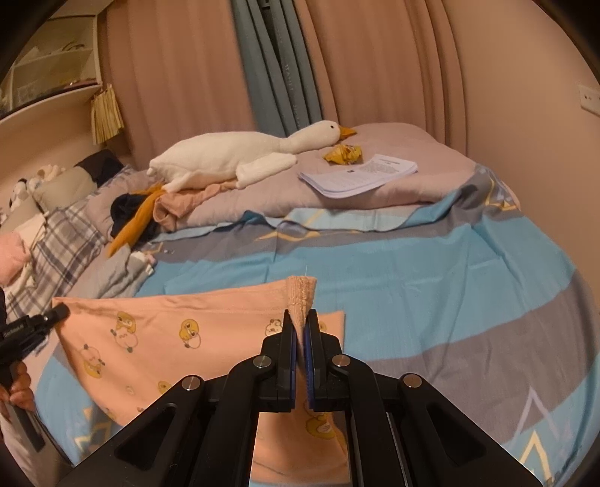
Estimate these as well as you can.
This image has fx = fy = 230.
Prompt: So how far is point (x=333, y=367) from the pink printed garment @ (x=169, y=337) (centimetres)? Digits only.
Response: 14.7

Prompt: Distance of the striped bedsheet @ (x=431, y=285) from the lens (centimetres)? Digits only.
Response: 32.9

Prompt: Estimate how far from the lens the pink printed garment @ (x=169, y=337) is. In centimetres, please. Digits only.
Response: 15.9

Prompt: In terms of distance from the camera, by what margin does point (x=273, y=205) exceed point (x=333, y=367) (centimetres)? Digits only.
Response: 51.3

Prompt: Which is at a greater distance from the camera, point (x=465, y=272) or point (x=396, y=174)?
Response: point (x=396, y=174)

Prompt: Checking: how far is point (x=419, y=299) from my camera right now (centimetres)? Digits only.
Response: 31.7

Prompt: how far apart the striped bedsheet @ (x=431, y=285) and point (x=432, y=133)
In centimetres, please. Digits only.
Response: 125.5

